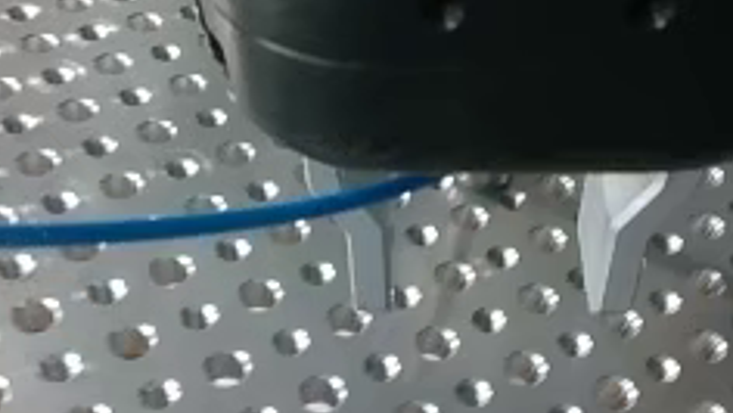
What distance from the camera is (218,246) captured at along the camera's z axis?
0.704 ft

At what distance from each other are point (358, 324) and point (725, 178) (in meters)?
0.11

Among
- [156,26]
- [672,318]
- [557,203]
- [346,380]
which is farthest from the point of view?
[156,26]

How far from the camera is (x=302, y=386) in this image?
0.630ft

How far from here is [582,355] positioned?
206 mm

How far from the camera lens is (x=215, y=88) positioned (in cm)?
25.0

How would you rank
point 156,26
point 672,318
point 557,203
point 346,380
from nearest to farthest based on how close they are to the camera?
1. point 346,380
2. point 672,318
3. point 557,203
4. point 156,26

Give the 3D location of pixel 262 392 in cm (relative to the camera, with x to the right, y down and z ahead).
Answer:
(-2.1, 3.7, 18.9)

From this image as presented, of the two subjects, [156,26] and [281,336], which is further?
[156,26]

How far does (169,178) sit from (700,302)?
0.13m

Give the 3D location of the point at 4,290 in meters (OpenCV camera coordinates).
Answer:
(-0.074, 0.017, 0.198)

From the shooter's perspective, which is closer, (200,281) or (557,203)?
(200,281)

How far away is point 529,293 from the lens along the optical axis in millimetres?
216

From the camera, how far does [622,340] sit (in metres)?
0.21

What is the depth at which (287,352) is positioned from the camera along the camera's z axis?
199mm

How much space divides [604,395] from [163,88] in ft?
0.44

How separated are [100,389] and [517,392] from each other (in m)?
0.08

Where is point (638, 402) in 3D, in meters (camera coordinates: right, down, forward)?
(0.058, 0.042, 0.198)

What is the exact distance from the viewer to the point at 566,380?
0.20 meters

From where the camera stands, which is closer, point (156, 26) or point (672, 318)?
point (672, 318)

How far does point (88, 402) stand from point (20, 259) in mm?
39

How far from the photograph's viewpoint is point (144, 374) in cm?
18.9
